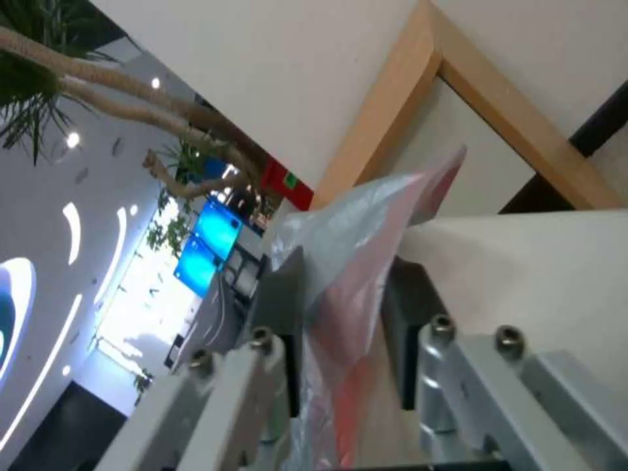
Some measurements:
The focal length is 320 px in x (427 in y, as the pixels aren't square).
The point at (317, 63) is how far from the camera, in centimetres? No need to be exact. ~71 centimetres
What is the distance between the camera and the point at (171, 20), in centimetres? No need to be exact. ~73 centimetres
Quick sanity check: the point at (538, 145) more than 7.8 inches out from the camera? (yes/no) yes
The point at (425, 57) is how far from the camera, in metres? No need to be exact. ~0.35 metres
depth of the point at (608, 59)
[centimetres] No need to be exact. ~60 centimetres
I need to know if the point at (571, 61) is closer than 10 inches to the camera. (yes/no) no
